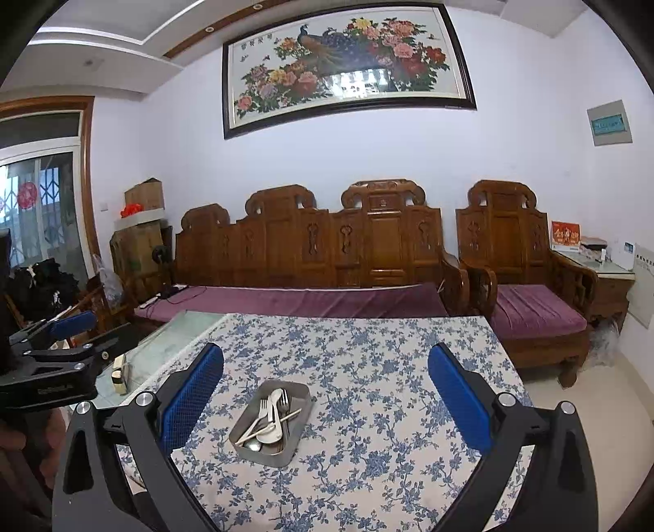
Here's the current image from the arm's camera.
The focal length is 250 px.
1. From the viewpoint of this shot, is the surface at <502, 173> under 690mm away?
nope
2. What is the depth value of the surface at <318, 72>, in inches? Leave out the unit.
51.5
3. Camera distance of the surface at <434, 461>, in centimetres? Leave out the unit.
34.4
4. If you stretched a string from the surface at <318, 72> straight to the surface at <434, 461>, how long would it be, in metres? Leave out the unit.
2.007
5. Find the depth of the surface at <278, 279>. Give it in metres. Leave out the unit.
1.694
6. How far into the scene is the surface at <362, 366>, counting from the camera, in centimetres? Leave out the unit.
66.6
